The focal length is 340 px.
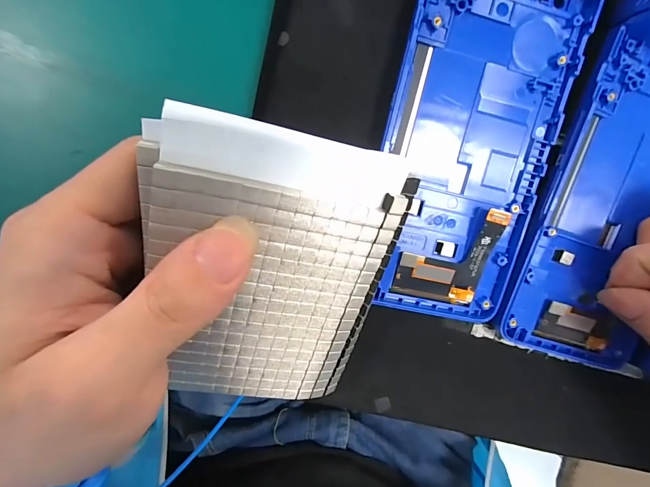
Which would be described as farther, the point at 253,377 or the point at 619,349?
the point at 619,349

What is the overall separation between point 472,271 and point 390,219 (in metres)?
0.080

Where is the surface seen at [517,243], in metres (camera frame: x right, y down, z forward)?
(0.096, 0.000, 0.169)

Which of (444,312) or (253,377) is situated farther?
(444,312)

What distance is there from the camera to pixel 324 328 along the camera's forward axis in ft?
0.449

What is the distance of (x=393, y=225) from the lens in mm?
118

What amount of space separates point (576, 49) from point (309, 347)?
0.589 ft

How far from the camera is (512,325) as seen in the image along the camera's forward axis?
0.178 m

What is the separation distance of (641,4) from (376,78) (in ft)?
0.392

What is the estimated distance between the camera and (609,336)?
0.187 meters

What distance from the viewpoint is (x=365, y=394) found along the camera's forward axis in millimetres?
192

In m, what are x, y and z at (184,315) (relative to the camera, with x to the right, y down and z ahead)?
(-0.039, 0.020, 0.094)

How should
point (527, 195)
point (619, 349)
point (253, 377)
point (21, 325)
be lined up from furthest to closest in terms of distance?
1. point (619, 349)
2. point (527, 195)
3. point (253, 377)
4. point (21, 325)

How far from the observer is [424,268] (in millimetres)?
169

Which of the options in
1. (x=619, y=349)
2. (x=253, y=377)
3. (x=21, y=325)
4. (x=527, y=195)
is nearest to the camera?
(x=21, y=325)

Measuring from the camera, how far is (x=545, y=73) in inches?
6.13

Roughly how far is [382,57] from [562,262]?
0.136 m

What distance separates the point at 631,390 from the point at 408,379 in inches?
5.19

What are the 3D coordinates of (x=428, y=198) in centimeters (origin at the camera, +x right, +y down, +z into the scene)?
(5.1, -2.2, 16.6)

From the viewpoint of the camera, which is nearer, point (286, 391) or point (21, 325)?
point (21, 325)

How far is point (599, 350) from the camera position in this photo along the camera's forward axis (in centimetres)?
18.9

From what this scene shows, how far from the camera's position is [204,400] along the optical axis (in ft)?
0.997

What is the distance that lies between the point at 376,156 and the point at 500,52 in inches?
3.73
